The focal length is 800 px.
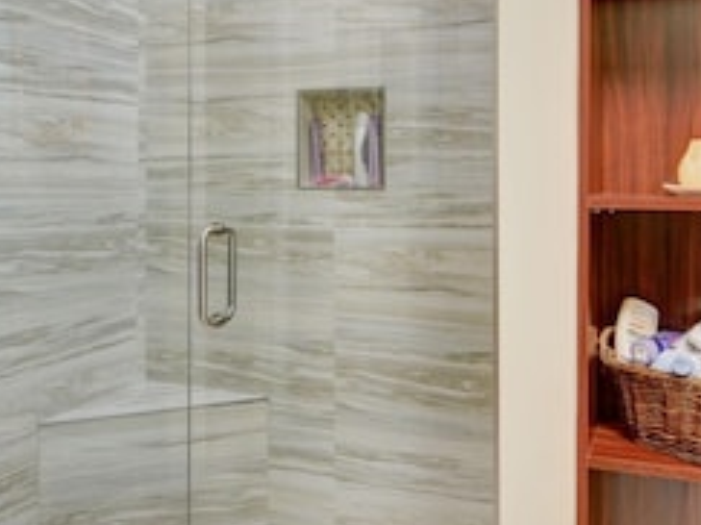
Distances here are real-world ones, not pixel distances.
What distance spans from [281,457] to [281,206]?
0.72 metres

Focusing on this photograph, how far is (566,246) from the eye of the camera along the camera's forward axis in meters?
1.39

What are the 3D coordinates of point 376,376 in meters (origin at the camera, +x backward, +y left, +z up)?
(-2.33, -0.08, -0.30)

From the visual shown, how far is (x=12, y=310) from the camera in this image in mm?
2327

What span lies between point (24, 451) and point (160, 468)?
0.38 metres

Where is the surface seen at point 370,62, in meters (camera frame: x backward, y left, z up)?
(-2.17, -0.06, 0.56)

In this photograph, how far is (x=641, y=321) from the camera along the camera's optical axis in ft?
5.01

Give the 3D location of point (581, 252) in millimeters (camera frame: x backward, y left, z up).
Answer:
(-1384, -401, 23)

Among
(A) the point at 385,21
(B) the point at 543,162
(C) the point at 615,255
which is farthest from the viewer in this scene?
(A) the point at 385,21

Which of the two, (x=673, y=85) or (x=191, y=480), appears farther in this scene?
(x=191, y=480)

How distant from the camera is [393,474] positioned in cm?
235

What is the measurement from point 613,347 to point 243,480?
4.18 feet

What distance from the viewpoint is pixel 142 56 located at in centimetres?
237

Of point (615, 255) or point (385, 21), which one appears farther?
point (385, 21)

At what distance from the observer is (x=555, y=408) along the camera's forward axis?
1.44 metres

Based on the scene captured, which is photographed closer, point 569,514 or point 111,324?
point 569,514

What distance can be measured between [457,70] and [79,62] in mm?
1121

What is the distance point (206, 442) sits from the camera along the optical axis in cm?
238

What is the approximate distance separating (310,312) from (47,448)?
32.2 inches

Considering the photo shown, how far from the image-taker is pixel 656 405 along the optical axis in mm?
1435

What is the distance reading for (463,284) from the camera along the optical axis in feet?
7.21

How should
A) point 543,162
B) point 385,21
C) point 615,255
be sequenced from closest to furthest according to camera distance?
point 543,162 < point 615,255 < point 385,21

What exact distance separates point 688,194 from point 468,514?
1.09 meters
